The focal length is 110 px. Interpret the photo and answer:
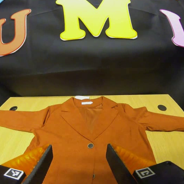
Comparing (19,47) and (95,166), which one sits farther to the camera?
(19,47)

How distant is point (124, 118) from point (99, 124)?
120 mm

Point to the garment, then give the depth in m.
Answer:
[85,148], 0.307 m

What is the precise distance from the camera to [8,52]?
431 mm

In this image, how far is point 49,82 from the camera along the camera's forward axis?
21.85 inches

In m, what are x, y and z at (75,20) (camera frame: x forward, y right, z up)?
(0.387, -0.059, 0.355)

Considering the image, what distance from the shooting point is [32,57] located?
465mm

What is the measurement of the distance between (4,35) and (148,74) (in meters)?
0.803

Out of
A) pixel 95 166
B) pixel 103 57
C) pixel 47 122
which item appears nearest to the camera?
pixel 95 166

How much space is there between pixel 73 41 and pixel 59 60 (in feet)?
0.407

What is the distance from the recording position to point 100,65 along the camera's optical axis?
0.501 metres

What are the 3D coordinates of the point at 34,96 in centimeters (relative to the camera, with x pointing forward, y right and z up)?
(64.6, -37.0, -3.0)

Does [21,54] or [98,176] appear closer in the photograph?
[98,176]

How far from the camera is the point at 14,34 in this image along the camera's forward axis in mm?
388

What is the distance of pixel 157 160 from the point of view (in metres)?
0.252

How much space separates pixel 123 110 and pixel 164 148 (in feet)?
0.890

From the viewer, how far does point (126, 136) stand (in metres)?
0.361

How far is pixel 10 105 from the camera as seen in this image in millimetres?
560
